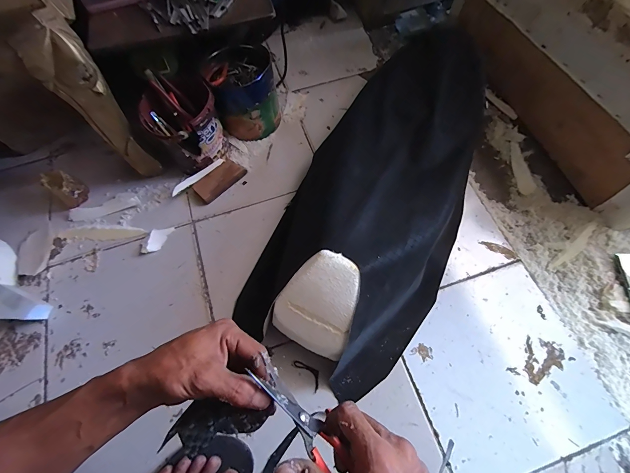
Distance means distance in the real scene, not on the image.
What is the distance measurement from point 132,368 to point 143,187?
1.642 ft

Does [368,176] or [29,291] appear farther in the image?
[29,291]

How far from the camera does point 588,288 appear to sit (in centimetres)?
58.1

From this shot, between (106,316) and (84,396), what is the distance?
1.106 feet

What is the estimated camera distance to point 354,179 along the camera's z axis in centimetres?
52.6

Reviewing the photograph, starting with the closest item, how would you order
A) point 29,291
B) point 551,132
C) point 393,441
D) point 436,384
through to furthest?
point 393,441 → point 436,384 → point 29,291 → point 551,132

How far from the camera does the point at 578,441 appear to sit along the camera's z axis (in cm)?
47.9

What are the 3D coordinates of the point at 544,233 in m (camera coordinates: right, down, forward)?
(0.460, -0.006, 0.632)

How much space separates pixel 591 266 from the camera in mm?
592

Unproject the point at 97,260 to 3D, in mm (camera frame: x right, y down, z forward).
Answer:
(-429, 48, 619)

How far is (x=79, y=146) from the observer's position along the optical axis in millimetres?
779

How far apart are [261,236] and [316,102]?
15.29 inches

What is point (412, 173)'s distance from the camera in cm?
56.3

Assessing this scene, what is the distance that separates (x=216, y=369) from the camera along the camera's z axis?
0.281 meters

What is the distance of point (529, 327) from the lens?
1.808ft

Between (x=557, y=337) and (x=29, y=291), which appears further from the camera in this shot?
(x=29, y=291)

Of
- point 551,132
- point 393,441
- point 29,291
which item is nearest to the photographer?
point 393,441

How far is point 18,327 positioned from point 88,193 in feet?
0.922

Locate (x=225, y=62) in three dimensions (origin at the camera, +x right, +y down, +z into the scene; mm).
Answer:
(-197, -381, 688)

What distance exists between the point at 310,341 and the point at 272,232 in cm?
25.2

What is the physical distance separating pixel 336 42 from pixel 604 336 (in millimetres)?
918

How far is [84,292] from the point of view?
0.593 meters

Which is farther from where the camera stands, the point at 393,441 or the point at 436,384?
the point at 436,384
